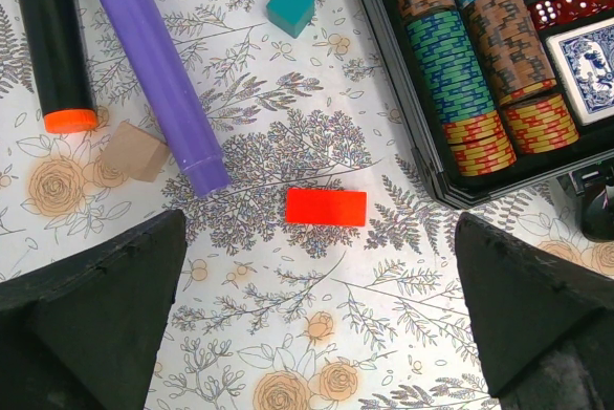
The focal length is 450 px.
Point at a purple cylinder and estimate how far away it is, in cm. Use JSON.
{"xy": [138, 42], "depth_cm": 30.1}
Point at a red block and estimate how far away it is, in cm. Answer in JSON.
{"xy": [325, 207], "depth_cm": 30.7}
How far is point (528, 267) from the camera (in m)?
0.094
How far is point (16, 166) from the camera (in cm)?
32.3
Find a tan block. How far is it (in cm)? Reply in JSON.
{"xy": [133, 152], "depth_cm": 29.5}
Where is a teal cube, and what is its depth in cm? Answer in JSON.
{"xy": [290, 7], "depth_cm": 31.3}
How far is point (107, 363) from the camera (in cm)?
9.6
